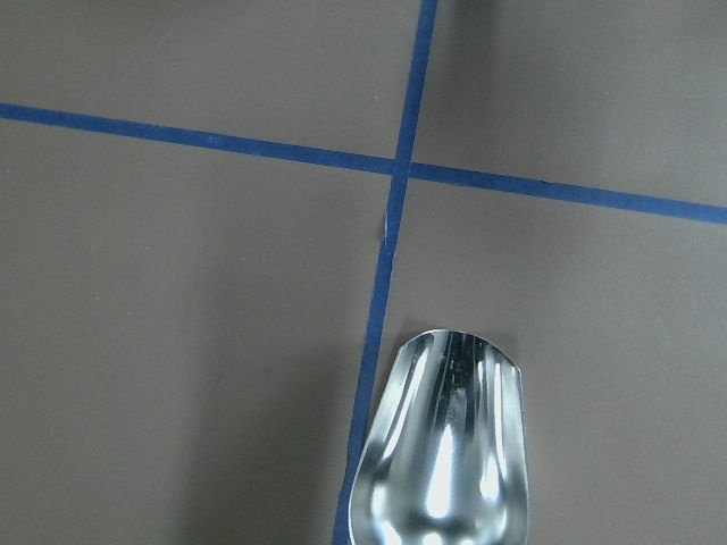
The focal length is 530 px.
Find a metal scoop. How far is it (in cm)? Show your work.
Position in the image: (443, 466)
Endpoints: (368, 437), (524, 437)
Apparent size = 524 - 368 = 156 px
True size ~ 9.1 cm
Distance = focal length * true size / apparent size = 530 * 9.1 / 156 = 30.9 cm
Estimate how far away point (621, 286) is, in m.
0.318
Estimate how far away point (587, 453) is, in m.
0.319
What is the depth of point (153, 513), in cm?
33.7
